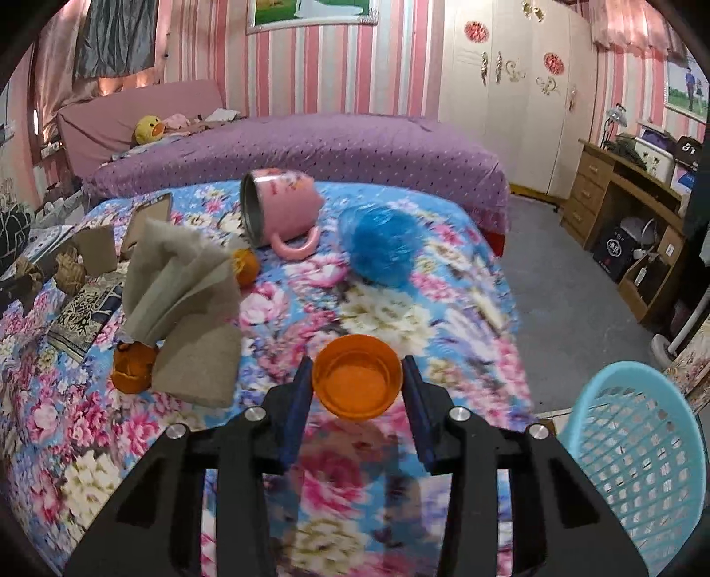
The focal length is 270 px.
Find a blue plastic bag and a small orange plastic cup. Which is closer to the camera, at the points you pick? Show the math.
Blue plastic bag: at (381, 244), depth: about 18.6 cm
Small orange plastic cup: at (357, 377), depth: about 11.3 cm
Compare the depths: 11.3 < 18.6
Closer: small orange plastic cup
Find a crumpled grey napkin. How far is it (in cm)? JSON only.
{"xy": [182, 284], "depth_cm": 13.3}
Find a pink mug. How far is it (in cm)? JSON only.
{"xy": [279, 208], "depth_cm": 22.9}
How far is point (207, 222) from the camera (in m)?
0.30
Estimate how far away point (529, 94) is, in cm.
147.3
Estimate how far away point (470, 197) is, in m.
0.84
